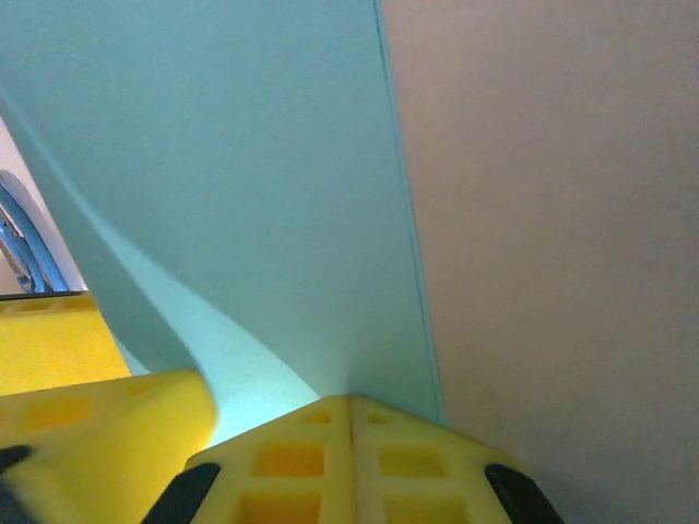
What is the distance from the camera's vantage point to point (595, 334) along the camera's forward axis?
0.158 ft

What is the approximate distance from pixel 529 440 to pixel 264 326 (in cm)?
5.2

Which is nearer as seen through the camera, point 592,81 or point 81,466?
point 592,81

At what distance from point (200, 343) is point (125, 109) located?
51 mm

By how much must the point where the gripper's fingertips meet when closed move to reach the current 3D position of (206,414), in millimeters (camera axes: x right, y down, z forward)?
(-35, 3, 9)

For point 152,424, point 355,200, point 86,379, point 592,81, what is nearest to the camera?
point 592,81

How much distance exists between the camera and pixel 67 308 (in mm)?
134

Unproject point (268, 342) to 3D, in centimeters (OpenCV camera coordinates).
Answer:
(-1.7, 1.7, 9.0)

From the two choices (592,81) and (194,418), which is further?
(194,418)

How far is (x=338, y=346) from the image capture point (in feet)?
0.267

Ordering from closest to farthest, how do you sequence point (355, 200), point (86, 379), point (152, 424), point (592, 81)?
point (592, 81) < point (355, 200) < point (152, 424) < point (86, 379)

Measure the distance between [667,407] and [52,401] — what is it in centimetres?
9.8

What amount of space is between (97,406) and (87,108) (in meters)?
0.056

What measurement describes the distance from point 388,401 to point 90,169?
76 mm

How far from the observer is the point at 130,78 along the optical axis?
7.2cm

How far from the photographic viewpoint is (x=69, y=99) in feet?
0.265

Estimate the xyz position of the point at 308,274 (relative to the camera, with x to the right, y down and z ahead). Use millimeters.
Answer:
(-7, 2, 75)

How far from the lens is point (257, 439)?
2.79 inches

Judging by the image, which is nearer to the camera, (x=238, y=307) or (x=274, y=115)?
(x=274, y=115)

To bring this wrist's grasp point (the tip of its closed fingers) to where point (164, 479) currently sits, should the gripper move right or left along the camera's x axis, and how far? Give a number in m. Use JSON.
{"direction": "left", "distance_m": 0.039}

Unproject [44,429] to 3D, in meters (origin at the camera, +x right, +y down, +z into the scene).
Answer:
(-0.052, 0.029, 0.073)

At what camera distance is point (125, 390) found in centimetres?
8.7

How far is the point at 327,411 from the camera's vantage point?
0.082 meters

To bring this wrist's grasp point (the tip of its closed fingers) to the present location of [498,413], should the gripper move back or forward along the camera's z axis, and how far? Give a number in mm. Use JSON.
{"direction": "back", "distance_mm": 30}

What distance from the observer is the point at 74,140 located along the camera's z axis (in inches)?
3.37

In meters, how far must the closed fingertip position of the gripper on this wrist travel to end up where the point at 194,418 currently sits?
0.037
